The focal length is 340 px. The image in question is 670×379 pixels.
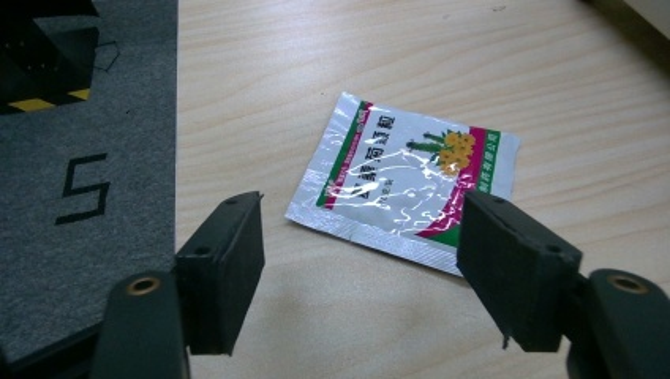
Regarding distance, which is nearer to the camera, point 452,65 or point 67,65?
point 452,65

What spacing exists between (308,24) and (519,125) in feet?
0.41

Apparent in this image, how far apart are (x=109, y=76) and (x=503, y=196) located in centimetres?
122.7

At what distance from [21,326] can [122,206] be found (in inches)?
11.87

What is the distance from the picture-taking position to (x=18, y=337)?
0.69m

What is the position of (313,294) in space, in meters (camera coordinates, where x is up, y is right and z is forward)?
(-0.038, -0.008, 0.123)

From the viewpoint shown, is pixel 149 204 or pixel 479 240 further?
pixel 149 204

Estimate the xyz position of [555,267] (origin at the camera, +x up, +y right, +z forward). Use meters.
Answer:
(-0.015, 0.043, 0.066)

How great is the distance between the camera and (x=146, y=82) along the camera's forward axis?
1.02 metres

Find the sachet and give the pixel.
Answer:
[405, 180]

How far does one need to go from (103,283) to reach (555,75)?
876 mm

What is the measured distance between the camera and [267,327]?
0.12m

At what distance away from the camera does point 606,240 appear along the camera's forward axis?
13.1 cm

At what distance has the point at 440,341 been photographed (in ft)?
0.38

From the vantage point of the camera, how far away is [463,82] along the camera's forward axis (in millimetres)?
173

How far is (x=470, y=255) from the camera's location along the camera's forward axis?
0.304 feet

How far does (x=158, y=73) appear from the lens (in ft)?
3.40

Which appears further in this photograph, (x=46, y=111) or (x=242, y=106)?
(x=46, y=111)
